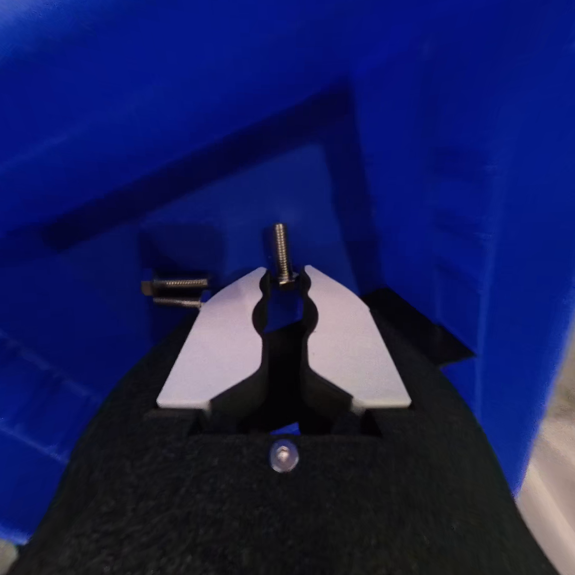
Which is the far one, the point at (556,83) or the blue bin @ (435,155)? blue bin @ (435,155)
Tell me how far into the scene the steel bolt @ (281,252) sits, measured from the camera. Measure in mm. 131
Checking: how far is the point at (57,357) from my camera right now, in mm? 122
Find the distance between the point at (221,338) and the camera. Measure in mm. 82
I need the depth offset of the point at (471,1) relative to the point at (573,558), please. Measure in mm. -281
